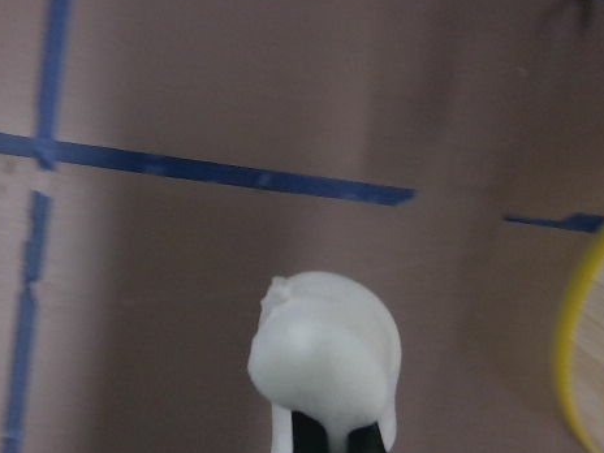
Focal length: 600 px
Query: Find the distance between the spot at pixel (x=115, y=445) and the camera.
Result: 32.8 cm
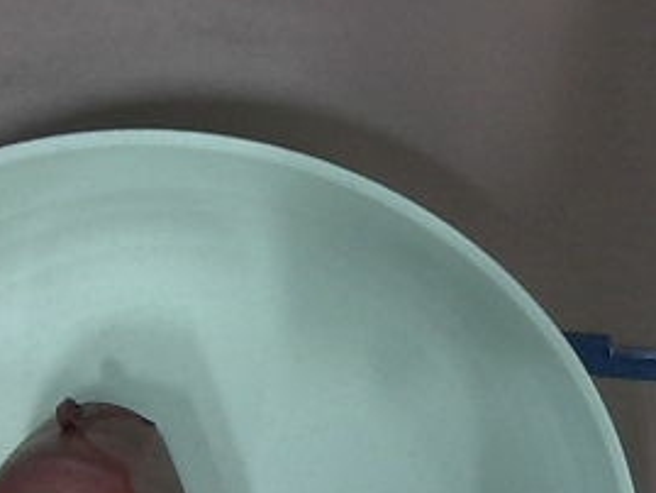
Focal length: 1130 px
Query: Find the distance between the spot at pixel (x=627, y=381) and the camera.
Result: 25.2 cm
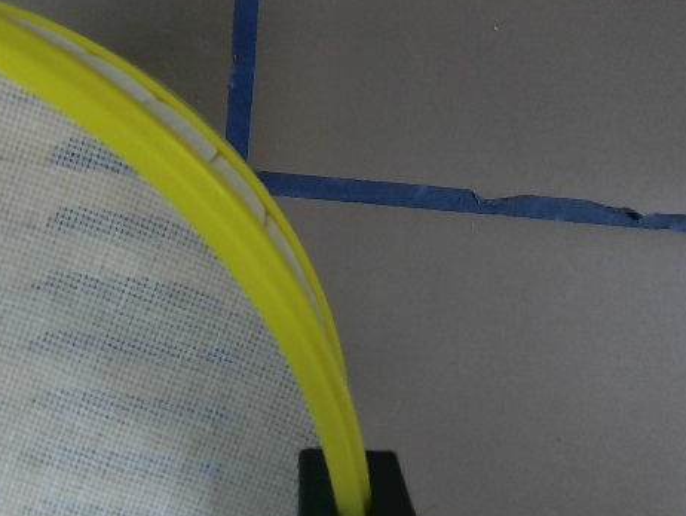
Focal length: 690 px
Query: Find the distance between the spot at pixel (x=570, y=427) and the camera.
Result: 32.4 cm
